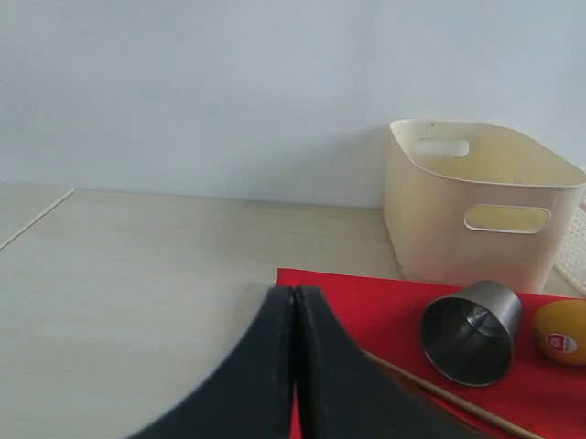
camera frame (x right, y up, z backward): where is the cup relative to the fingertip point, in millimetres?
(162, -88, -292)

